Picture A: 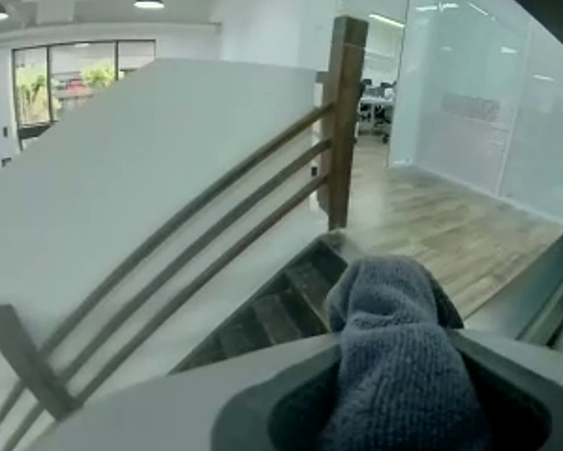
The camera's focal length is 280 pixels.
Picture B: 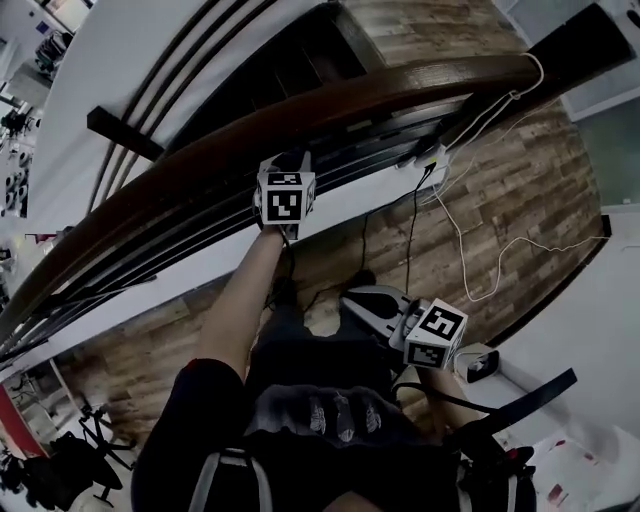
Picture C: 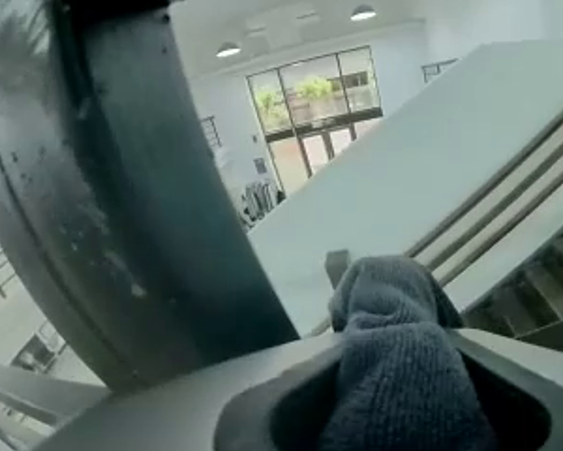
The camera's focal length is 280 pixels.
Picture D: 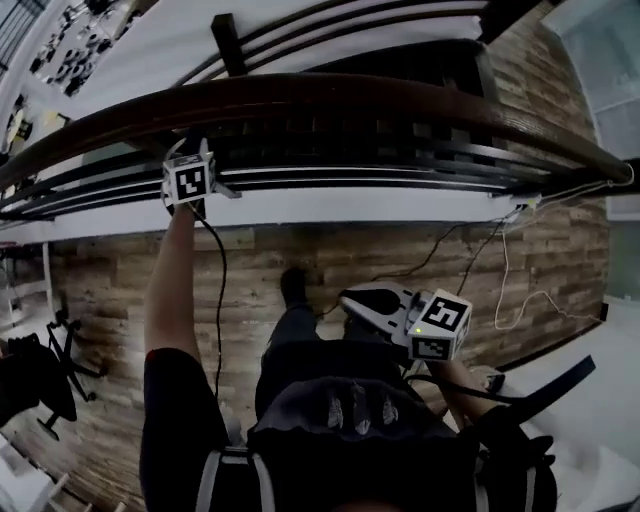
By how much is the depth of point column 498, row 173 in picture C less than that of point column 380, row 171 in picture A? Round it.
6 feet

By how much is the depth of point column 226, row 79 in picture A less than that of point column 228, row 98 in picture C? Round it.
20 feet

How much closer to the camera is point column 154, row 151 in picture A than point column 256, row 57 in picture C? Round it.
16 feet

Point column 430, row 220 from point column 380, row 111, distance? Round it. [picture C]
19 feet

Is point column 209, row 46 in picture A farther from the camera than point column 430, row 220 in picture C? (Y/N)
Y

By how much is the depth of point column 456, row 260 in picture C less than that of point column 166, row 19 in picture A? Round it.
12 feet

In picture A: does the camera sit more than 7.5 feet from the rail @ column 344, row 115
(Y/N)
N

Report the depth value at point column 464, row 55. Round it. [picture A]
7 feet

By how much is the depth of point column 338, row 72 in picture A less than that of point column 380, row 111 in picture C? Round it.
17 feet

